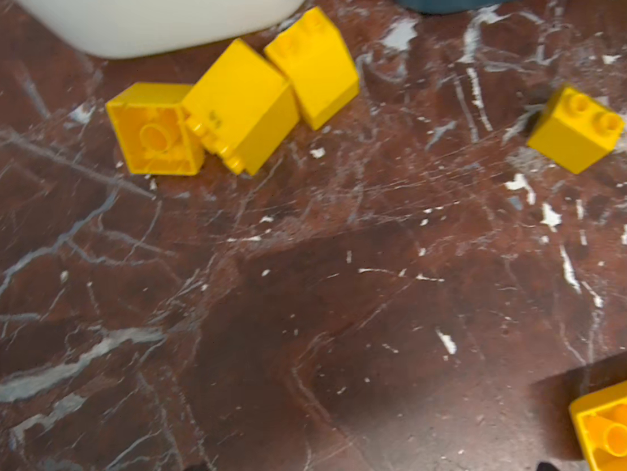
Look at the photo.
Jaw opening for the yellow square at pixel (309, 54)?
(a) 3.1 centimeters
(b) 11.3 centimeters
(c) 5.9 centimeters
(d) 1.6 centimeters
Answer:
a
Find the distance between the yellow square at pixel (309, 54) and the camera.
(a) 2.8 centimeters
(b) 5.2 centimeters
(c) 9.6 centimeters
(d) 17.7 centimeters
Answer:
d
